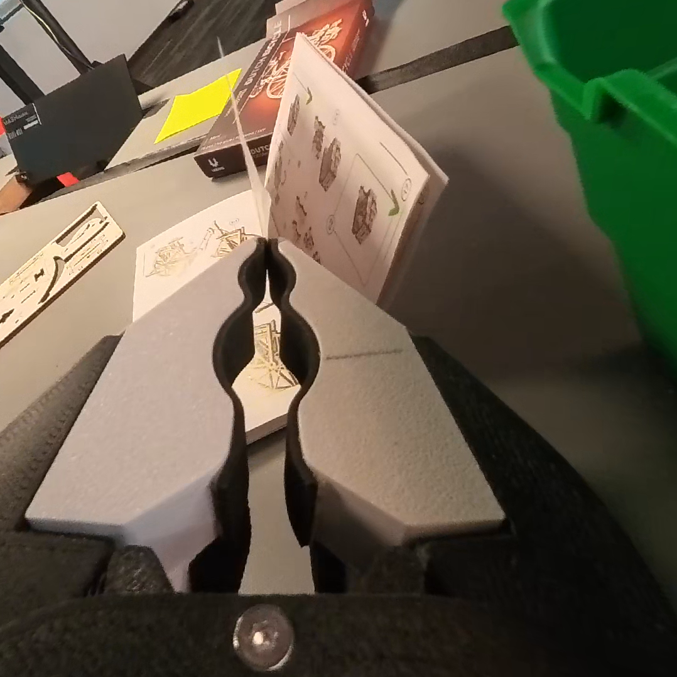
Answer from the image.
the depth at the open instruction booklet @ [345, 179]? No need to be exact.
15cm
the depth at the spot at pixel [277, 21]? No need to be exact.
40cm
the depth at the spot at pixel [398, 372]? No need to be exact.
9cm
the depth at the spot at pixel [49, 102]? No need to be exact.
54cm
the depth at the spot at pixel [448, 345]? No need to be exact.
18cm
